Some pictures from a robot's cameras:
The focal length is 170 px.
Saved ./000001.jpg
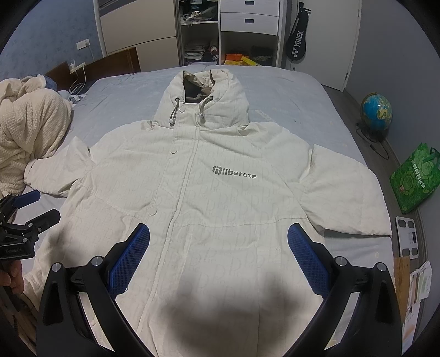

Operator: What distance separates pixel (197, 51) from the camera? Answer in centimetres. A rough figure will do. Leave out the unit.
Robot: 139
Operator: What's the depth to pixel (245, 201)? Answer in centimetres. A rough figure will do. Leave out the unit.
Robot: 28
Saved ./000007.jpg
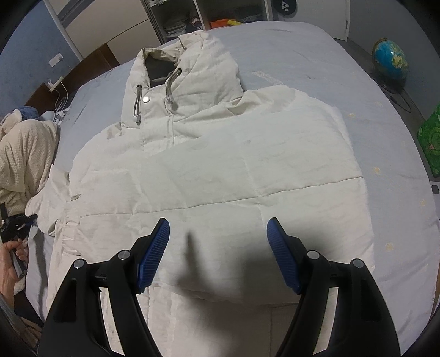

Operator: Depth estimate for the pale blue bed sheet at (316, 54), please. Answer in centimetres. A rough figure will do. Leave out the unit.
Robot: 32
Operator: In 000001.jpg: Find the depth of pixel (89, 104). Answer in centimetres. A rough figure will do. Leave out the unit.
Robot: 69
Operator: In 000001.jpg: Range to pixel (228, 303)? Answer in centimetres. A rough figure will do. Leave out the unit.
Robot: 17
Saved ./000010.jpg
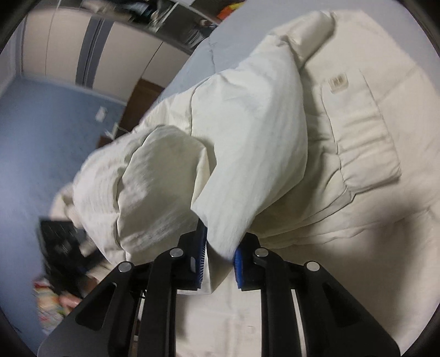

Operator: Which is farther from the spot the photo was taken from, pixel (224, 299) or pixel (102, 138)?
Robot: pixel (102, 138)
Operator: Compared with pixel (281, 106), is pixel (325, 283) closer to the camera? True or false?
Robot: True
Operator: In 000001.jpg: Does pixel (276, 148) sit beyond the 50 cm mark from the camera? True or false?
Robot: False
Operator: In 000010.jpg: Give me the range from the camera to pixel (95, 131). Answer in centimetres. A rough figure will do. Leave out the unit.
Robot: 130
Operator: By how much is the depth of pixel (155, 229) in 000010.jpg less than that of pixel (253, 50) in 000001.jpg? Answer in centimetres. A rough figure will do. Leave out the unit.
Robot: 131
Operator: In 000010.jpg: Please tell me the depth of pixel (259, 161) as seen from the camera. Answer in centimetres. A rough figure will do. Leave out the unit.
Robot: 10
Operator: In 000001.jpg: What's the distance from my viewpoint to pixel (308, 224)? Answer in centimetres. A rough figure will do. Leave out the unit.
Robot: 24
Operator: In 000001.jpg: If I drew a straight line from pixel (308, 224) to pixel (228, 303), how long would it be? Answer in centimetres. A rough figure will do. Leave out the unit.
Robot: 17
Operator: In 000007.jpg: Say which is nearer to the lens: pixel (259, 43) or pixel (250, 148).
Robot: pixel (250, 148)
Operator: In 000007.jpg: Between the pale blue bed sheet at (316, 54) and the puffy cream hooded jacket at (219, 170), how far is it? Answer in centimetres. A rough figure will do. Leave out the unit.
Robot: 46
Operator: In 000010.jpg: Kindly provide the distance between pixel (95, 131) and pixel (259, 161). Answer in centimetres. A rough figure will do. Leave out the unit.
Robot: 179
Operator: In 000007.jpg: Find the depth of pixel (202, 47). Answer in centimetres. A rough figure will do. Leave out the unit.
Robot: 24
